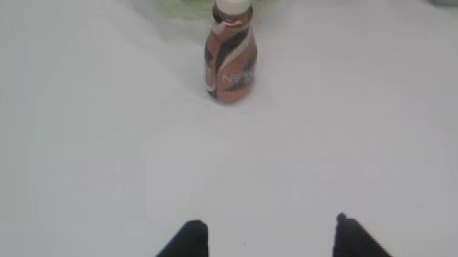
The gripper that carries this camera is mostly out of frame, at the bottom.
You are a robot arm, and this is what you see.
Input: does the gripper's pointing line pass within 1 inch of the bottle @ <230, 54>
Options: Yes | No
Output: No
